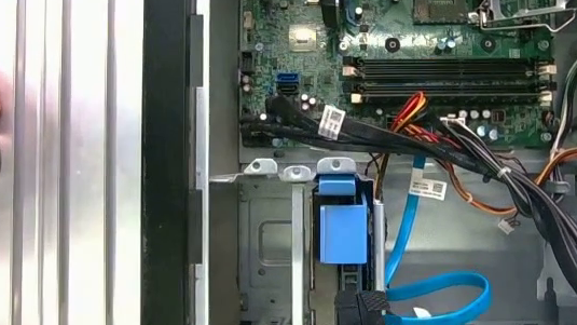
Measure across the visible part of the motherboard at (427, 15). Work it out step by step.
Real size: about 22.2 cm
Edge pixels: (242, 15), (532, 15)
Size in the image = 532 - 242 = 290 px
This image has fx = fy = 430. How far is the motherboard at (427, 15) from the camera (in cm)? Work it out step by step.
Depth = focal length * real size / size in the image = 430 * 22.2 / 290 = 32.9 cm
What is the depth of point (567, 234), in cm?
23.8
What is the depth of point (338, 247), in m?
0.19
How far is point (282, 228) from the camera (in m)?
0.35
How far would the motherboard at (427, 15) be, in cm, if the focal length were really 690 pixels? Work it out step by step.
Depth = focal length * real size / size in the image = 690 * 22.2 / 290 = 52.8 cm
